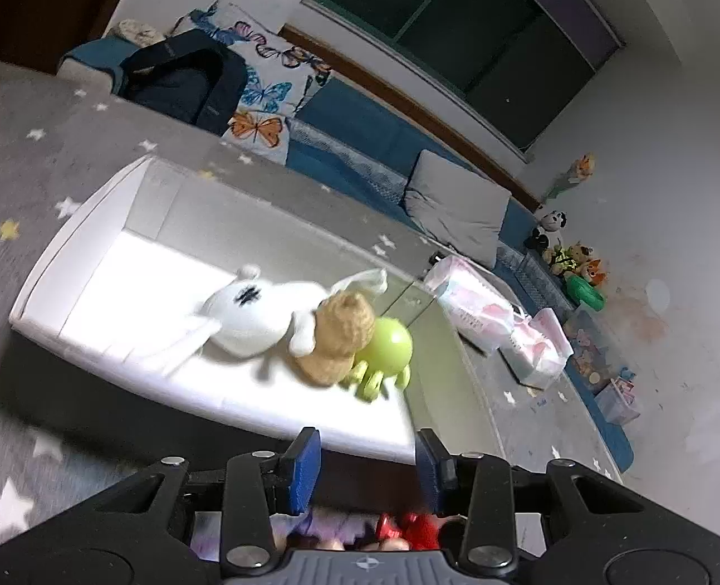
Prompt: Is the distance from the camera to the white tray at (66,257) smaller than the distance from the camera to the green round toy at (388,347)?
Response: yes

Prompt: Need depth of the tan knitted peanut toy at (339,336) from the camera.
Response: approx. 274 millimeters

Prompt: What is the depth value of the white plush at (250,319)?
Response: approx. 248 millimeters

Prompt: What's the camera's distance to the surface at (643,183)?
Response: approx. 2069 millimeters

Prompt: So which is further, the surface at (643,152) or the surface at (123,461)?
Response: the surface at (643,152)

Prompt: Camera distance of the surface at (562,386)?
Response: approx. 641 millimeters

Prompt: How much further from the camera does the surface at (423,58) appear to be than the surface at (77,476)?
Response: approx. 2330 millimeters

